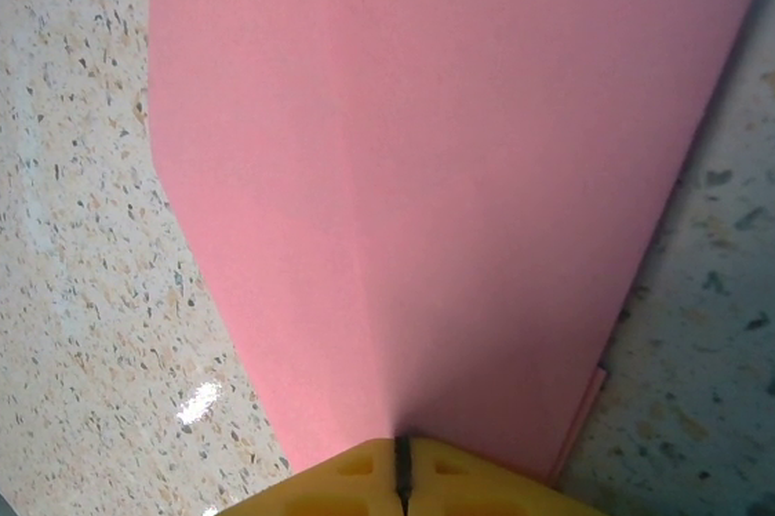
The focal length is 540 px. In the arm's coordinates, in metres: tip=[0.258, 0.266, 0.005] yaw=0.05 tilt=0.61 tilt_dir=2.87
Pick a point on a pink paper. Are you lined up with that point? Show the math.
Pink paper: pixel (424, 133)
Going straight down, the gripper lands at: (409, 468)
Error right in the image ≈ 0.004 m
Error up in the image ≈ 0.056 m
Image right, in the arm's axes = (cos(yaw), sin(yaw)) = (cos(0.05), sin(0.05)) = (0.999, 0.050)
Image up, in the arm's axes = (-sin(yaw), cos(yaw)) = (-0.050, 0.999)
Move = error right × image right + error up × image up = 0.004 × (0.999, 0.050) + 0.056 × (-0.050, 0.999) = (0.001, 0.056) m
New position = tip + move = (0.258, 0.266) + (0.001, 0.056) = (0.259, 0.322) m
Distance to move = √(0.001² + 0.056²) = 0.056 m
Lined up (within 0.02 m)? 0.056 ≥ 0.02, so no
